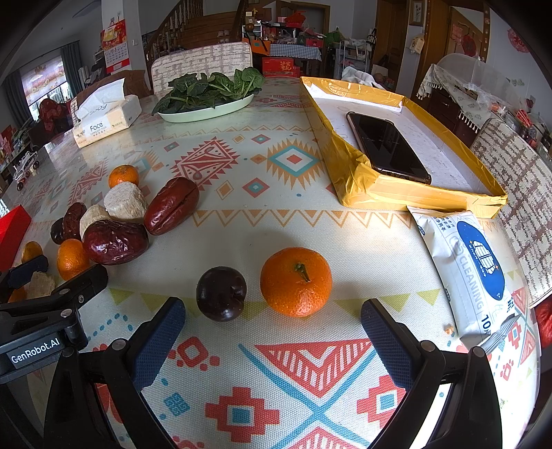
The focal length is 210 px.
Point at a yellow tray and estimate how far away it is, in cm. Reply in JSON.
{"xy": [355, 172], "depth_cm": 12.9}
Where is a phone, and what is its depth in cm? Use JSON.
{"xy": [386, 147], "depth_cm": 20.0}
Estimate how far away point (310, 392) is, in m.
0.085
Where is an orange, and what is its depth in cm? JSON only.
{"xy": [296, 280], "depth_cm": 9.2}
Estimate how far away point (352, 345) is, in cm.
9.9
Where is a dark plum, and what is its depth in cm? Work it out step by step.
Position in the image: (221, 293)
Opposite edges: (215, 321), (226, 266)
Size in pixels = √((226 − 215)² + (321 − 266)²) = 56 px
Real size ≈ 2.8 cm
Depth = focal length × real size ÷ size in pixels = 210 × 2.8 ÷ 56 = 10.5 cm
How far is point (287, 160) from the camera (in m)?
0.198
